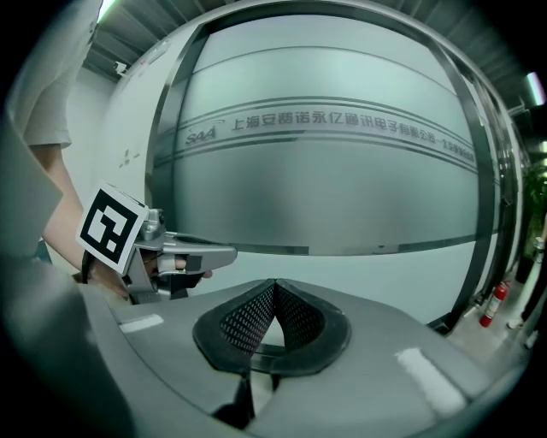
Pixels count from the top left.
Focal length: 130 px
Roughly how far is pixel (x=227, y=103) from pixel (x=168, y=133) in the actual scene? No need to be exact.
~33 centimeters
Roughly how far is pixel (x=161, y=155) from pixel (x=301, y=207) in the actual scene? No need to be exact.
~69 centimeters
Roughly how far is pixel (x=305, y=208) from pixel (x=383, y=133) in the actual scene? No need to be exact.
~45 centimeters
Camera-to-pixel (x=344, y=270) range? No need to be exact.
~46 centimeters
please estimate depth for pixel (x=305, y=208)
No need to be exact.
~45 centimeters
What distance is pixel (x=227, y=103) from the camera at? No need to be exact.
~45 centimeters
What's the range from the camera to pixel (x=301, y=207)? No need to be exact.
~46 centimeters
